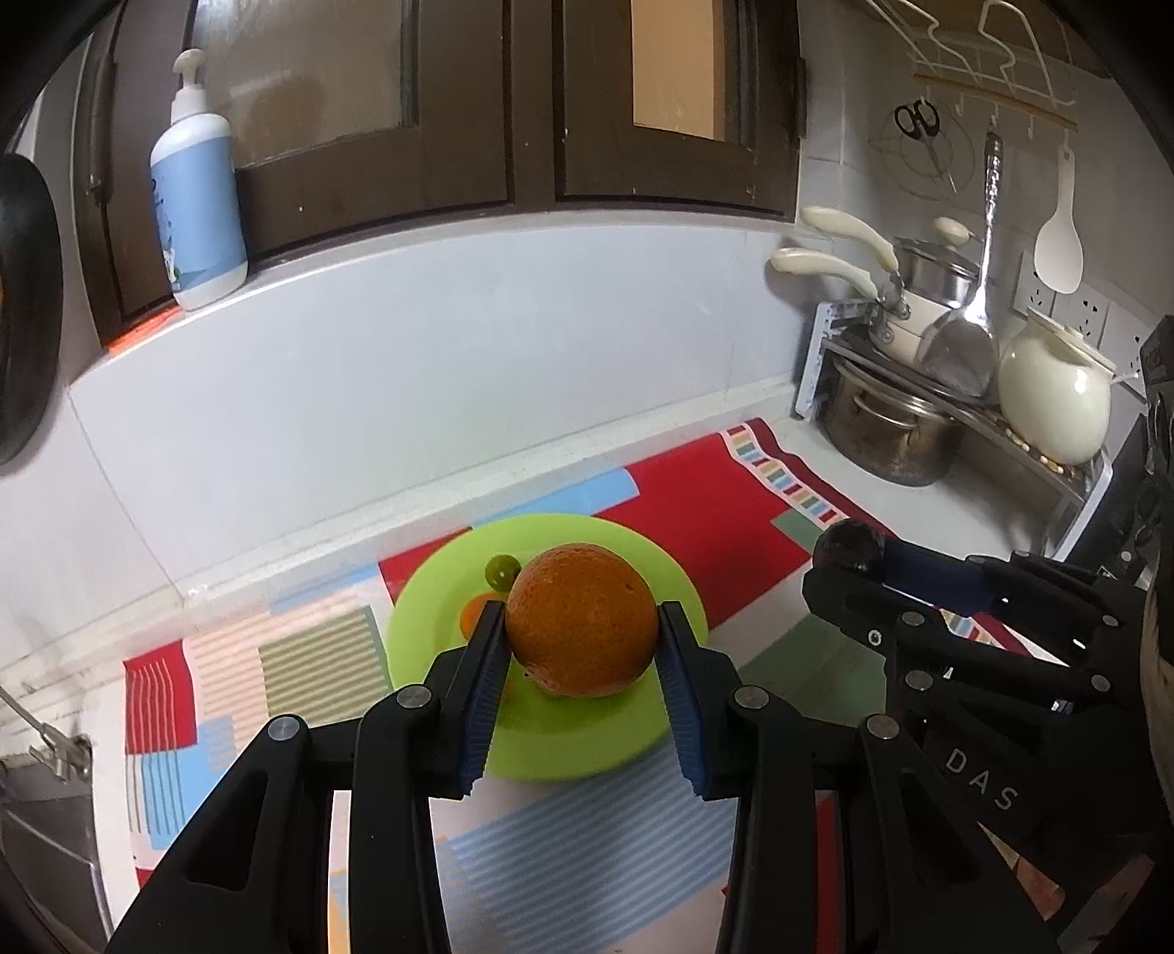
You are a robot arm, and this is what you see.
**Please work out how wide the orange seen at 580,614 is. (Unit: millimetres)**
about 36mm

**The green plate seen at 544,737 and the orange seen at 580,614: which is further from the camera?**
the green plate

